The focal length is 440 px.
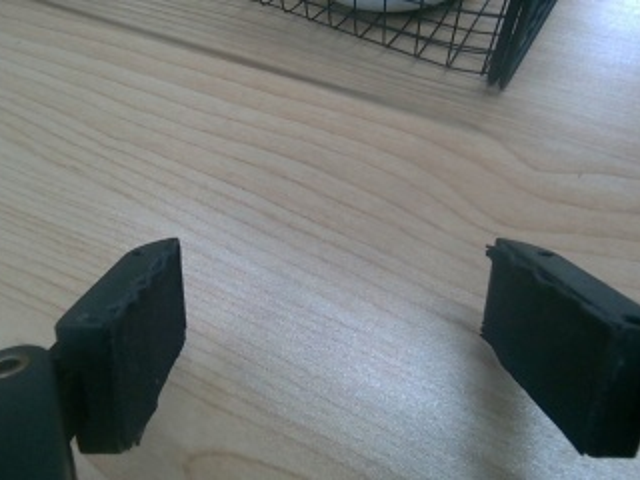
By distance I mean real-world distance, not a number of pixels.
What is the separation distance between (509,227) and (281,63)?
0.112 metres

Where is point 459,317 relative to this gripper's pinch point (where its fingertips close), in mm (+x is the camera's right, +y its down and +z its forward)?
(33, 14, 2)

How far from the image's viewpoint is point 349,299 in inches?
4.68

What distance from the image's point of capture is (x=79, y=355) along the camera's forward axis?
0.061 m

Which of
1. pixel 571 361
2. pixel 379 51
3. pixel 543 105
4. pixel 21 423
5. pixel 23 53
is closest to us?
pixel 21 423

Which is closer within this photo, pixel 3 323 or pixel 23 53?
pixel 3 323

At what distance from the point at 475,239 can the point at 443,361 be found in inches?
1.50

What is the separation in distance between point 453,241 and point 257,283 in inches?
2.26

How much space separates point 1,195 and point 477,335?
0.535ft

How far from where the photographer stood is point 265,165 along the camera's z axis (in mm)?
148

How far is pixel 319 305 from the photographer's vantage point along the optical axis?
11.8 centimetres

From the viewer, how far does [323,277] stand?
0.123m

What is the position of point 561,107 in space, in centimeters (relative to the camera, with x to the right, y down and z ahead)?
(8.3, -4.6, 15.4)

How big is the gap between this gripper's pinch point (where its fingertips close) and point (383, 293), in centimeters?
1.7

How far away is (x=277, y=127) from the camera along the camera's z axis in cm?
15.8

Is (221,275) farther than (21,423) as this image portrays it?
Yes

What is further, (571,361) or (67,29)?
(67,29)

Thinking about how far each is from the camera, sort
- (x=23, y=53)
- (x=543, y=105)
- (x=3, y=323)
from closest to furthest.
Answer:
1. (x=3, y=323)
2. (x=543, y=105)
3. (x=23, y=53)

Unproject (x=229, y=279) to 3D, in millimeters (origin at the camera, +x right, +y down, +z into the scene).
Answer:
(-26, 11, 124)

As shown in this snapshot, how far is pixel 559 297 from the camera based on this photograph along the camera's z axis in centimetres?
7.3

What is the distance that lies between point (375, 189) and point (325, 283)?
3.7 centimetres

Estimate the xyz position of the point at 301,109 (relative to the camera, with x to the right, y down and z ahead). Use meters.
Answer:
(-0.007, -0.049, 0.162)

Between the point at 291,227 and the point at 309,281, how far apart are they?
2.0 cm

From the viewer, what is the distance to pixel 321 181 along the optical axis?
143mm

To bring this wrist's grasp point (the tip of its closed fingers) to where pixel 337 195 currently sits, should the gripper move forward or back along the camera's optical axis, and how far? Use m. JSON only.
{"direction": "forward", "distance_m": 0.026}

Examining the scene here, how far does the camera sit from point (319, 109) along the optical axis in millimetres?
162

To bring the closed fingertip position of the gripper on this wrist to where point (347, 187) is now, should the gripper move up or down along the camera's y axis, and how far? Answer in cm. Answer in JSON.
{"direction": "up", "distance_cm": 2.3}
